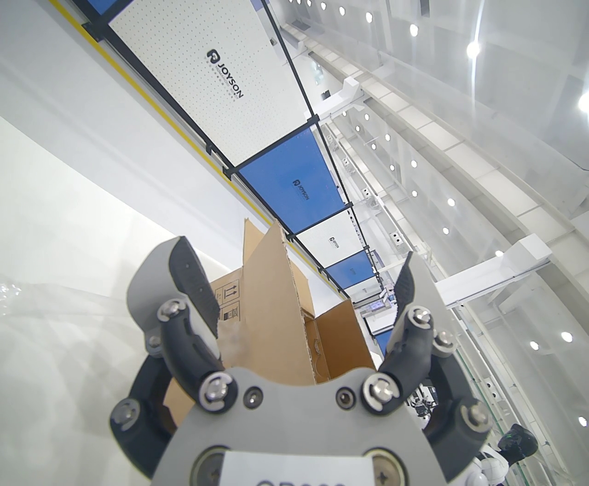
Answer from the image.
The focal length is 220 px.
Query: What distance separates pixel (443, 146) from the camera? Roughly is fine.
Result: 22 ft.
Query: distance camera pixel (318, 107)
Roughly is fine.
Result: 27 ft.
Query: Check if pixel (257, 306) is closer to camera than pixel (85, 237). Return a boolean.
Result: True
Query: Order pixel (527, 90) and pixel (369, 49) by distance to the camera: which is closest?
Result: Pixel (527, 90).
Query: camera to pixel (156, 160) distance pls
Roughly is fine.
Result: 5 ft.
